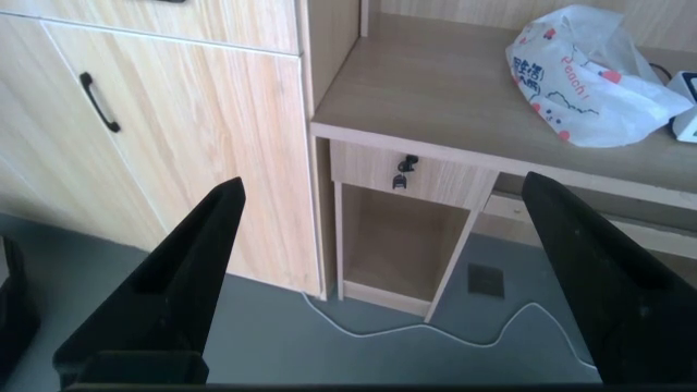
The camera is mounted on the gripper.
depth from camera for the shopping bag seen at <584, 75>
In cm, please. 52.4 centimetres
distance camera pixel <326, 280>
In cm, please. 96.6 centimetres
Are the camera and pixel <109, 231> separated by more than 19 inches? Yes
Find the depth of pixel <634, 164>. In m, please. 0.526 metres
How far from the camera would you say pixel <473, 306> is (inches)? 41.7 inches
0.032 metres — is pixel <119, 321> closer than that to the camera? No
